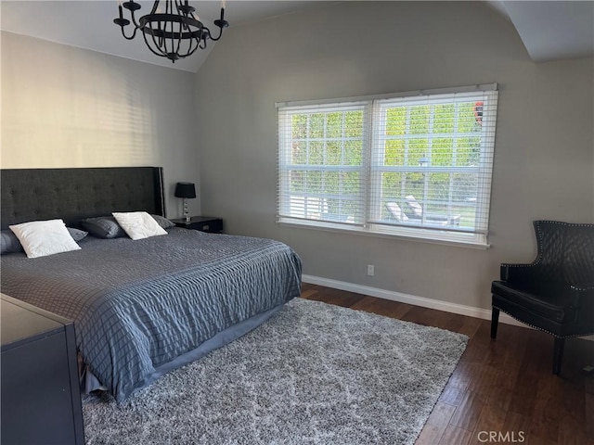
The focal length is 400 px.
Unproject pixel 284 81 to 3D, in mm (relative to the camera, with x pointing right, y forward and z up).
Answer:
(-139, 4414, 1569)

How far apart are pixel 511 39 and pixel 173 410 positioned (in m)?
3.59

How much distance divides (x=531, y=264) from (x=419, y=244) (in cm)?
96

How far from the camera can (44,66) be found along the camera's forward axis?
3689 millimetres

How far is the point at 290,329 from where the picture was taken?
10.7 feet

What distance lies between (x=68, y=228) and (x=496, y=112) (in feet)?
12.8

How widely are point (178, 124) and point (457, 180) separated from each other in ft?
11.0

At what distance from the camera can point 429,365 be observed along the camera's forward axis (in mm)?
2715

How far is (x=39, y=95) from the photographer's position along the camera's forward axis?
3668 millimetres

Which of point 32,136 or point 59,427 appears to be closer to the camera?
point 59,427

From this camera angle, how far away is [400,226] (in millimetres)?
3887

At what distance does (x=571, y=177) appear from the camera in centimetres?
307

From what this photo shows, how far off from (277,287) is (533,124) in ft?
8.04

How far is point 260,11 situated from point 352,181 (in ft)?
6.69

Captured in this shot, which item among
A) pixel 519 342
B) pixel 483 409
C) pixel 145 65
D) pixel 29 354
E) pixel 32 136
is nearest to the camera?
pixel 29 354

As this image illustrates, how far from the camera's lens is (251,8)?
13.5ft

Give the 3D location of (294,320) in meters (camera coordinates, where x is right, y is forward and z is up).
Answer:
(-0.02, 3.44, -0.85)

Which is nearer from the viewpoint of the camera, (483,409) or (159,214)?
(483,409)

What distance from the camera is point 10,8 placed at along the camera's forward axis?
329cm

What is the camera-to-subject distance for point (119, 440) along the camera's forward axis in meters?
1.97

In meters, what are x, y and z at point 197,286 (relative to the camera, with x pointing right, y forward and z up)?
(-0.67, 2.68, -0.43)

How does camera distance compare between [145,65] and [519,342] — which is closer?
[519,342]

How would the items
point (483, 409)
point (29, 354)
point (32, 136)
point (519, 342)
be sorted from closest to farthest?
point (29, 354), point (483, 409), point (519, 342), point (32, 136)
